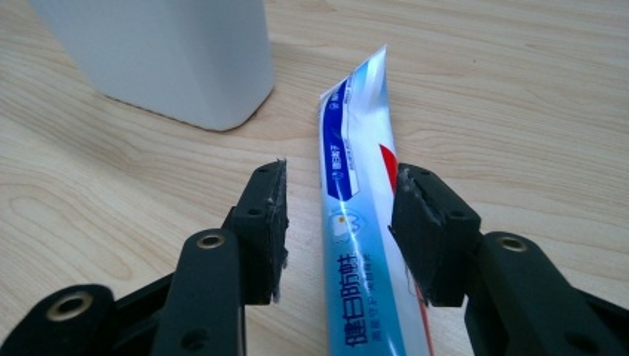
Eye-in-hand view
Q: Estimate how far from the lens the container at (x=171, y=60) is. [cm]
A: 17.6 cm.
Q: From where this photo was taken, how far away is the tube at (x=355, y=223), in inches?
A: 5.2 in.
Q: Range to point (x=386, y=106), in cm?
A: 19.6 cm.
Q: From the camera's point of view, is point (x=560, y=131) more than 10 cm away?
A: Yes.
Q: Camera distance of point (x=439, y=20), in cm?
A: 29.7 cm.
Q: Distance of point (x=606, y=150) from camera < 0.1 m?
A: No.
